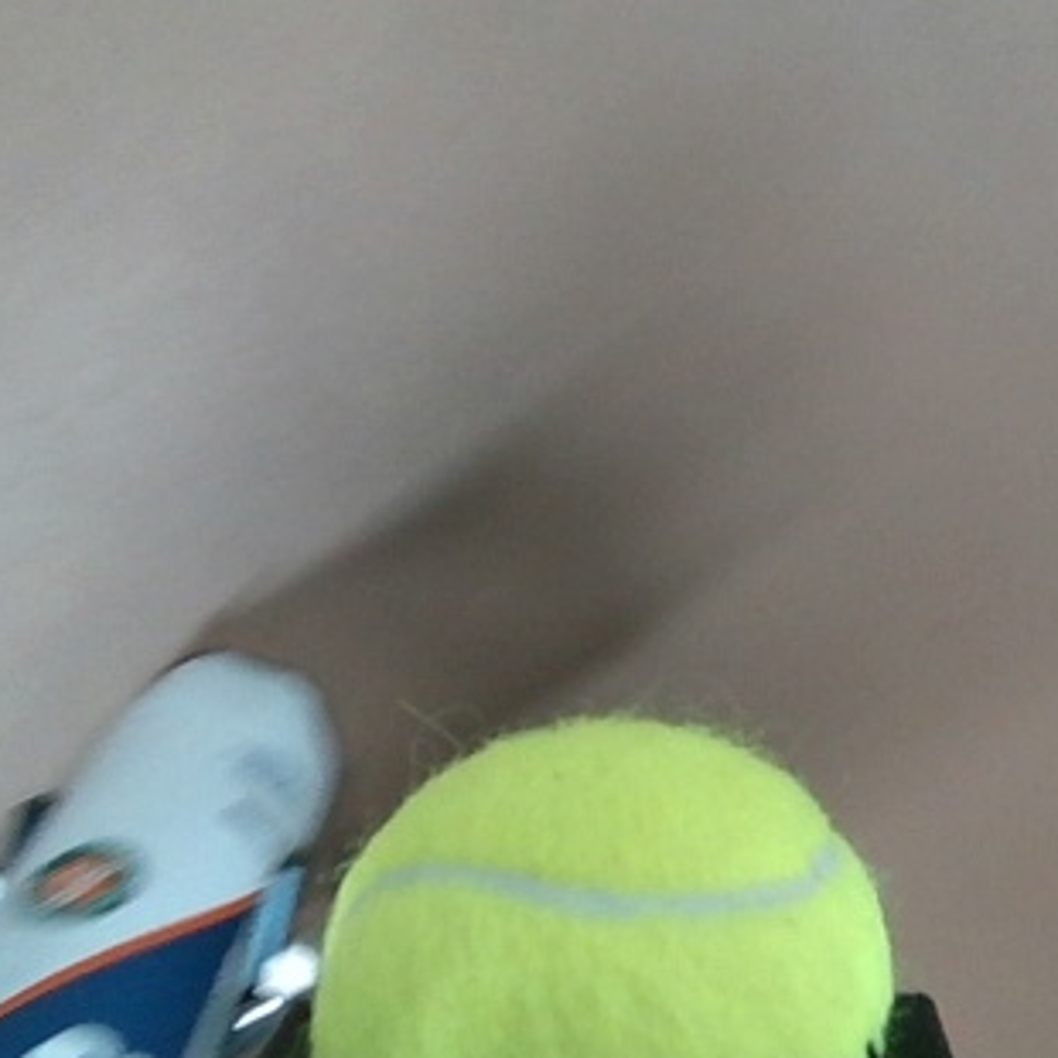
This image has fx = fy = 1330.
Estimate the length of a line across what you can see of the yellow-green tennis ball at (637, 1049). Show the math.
True span ≈ 5.6 cm
Endpoints: (315, 1049), (882, 1049)
Apparent span = 882 − 315 = 567 px
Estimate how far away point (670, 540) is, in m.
0.42
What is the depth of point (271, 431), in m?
0.41
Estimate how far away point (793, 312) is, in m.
0.39
